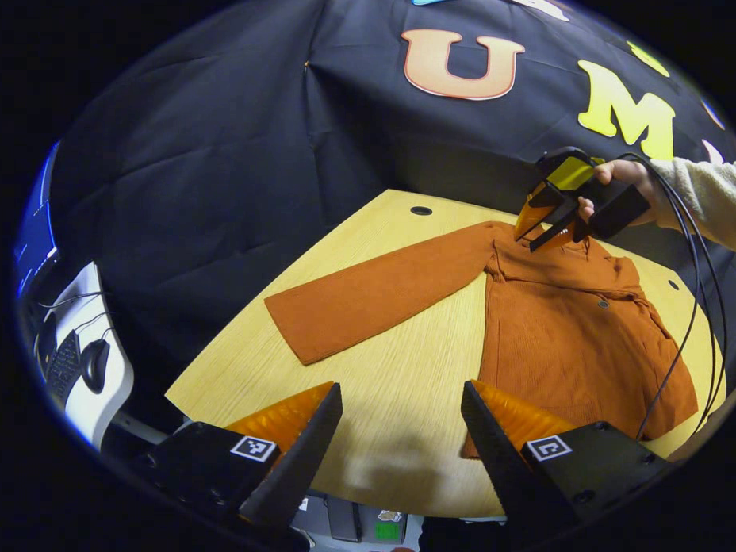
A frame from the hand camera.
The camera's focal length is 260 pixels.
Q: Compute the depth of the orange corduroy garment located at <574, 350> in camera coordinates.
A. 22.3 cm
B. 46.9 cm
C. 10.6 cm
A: A
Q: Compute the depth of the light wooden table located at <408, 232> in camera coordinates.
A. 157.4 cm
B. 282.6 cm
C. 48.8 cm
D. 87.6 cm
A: C
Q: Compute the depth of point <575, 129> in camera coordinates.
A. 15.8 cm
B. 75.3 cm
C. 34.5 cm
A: C
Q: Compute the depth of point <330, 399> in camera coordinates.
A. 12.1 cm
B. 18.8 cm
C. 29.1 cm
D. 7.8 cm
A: A
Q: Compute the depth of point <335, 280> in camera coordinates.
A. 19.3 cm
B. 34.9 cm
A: B
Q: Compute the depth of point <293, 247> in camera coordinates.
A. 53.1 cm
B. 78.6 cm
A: B
